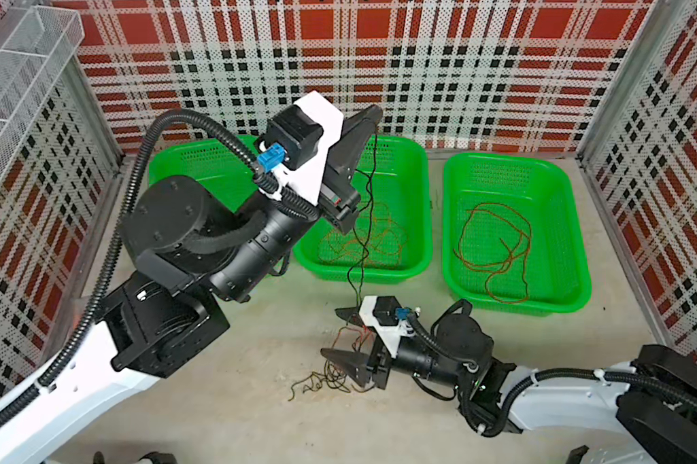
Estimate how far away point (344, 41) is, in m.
1.051
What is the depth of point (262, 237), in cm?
39.8
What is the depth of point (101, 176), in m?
1.237
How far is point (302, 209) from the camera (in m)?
0.364
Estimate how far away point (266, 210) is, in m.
0.403
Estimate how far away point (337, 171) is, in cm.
39.8
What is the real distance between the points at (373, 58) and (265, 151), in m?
0.739
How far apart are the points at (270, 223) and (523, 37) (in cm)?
85.4
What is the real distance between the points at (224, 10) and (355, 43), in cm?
27.6
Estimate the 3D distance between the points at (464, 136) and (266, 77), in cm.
51.8
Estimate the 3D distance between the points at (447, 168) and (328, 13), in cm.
41.3
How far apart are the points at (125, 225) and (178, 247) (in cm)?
4.9
